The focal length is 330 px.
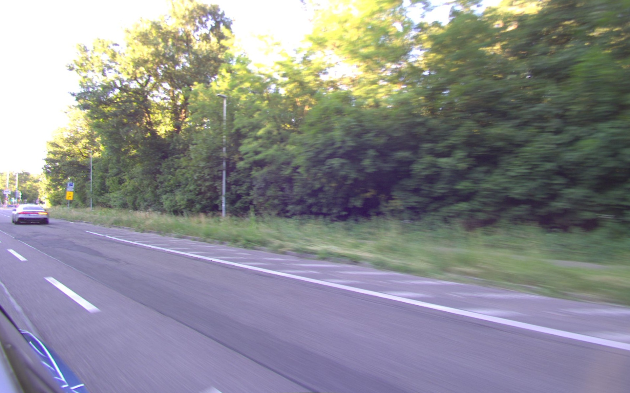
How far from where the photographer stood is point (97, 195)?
45496 mm

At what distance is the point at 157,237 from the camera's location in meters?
15.7

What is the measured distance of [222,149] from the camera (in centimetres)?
2242

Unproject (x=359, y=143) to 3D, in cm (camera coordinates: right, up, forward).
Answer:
(208, 211, 1372)

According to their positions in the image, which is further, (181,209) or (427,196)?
(181,209)

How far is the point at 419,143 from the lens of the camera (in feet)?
43.5

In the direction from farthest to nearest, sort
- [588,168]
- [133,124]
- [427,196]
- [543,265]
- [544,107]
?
[133,124], [427,196], [544,107], [588,168], [543,265]

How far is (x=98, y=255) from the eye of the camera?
9.44 meters

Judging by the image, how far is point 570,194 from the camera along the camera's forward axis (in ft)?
33.9

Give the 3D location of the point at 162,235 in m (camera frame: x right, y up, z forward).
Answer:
(-7.54, -2.00, 16.77)

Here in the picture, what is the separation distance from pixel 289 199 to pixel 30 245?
11.5 meters

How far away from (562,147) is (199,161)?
2119 centimetres

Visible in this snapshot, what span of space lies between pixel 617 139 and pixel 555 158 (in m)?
1.56

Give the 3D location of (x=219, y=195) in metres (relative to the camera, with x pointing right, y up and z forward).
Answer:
(-6.39, 0.00, 23.04)

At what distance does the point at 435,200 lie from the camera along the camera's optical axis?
43.3ft

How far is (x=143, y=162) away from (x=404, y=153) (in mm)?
31701

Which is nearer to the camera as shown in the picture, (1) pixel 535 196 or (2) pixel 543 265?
(2) pixel 543 265

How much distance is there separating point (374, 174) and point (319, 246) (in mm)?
4849

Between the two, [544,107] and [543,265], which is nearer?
[543,265]

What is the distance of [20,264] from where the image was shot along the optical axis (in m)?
7.86

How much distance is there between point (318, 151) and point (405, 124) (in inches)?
156

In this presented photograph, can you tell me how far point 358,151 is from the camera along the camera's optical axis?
45.3ft

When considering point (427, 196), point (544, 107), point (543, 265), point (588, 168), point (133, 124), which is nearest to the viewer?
point (543, 265)
